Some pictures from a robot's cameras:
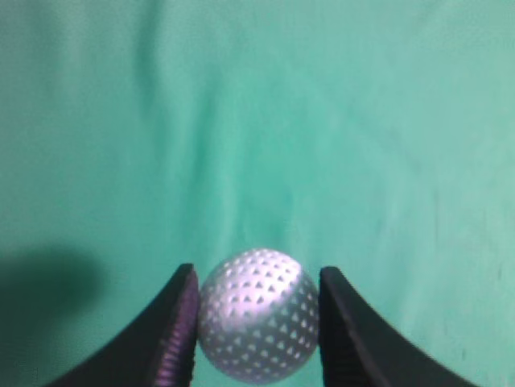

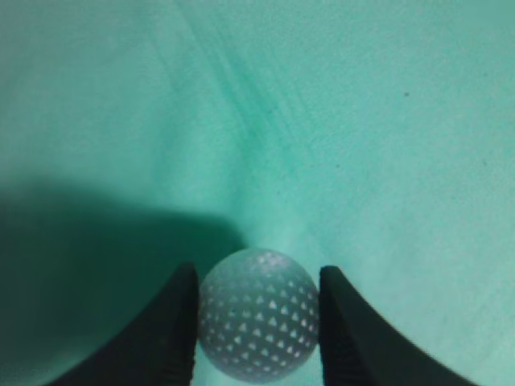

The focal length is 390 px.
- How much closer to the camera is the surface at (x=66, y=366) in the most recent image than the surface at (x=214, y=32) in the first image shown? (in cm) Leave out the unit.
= 12.3
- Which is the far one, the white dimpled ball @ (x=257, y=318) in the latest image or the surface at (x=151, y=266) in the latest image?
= surface at (x=151, y=266) in the latest image
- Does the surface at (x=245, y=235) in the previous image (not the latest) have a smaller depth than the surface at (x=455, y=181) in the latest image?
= No
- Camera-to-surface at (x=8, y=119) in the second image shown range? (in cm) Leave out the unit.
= 16.7
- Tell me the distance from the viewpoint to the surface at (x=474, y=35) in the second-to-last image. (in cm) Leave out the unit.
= 27.5
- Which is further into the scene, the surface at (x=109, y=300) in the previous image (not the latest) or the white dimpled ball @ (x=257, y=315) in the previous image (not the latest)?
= surface at (x=109, y=300) in the previous image (not the latest)
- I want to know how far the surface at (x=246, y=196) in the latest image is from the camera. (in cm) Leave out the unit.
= 16.8
